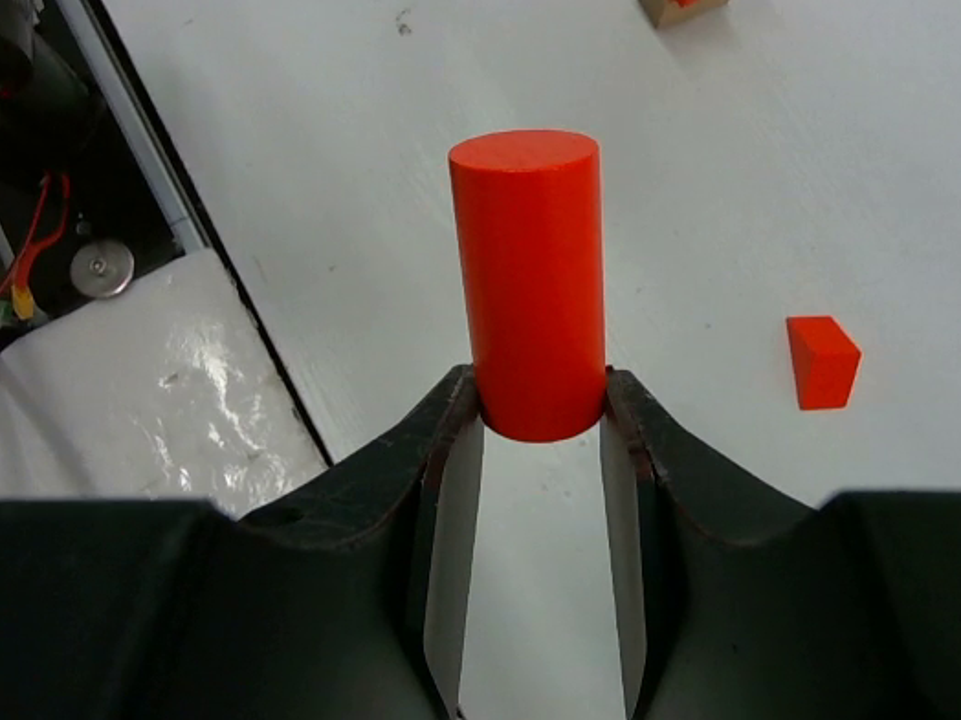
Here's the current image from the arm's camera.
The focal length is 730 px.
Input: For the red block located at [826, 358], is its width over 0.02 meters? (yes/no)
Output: yes
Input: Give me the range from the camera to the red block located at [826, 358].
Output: roughly 34.8 centimeters
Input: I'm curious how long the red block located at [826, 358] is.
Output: roughly 4.6 centimeters
